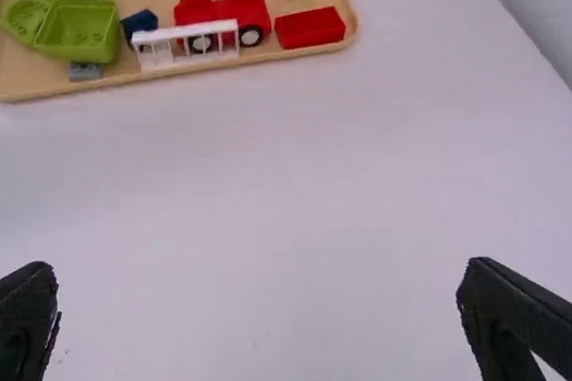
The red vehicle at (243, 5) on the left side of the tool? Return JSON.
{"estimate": true}
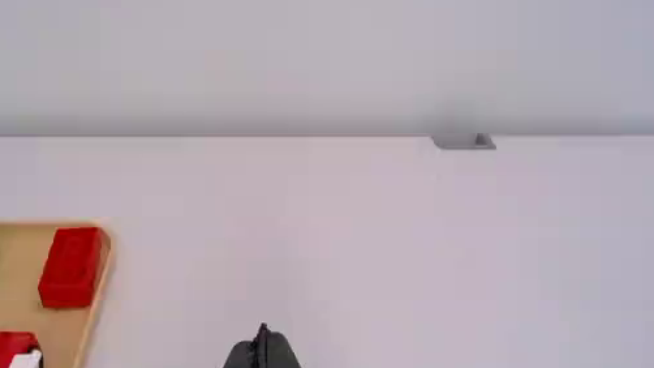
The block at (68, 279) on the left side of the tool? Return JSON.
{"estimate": true}
